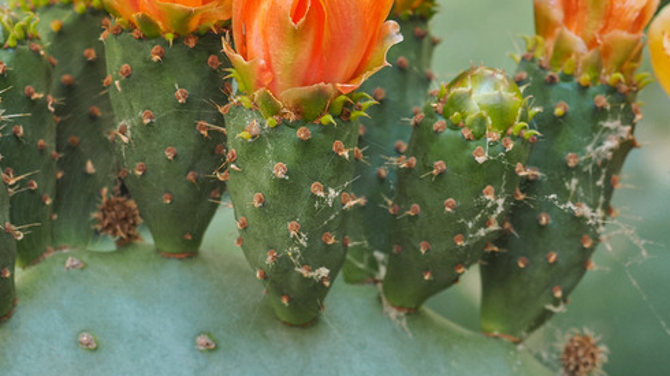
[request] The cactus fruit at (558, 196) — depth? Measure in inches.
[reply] 13.4 inches
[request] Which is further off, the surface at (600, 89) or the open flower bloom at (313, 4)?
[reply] The surface at (600, 89)
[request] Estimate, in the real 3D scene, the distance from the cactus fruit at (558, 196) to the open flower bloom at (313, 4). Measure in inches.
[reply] 3.4 inches
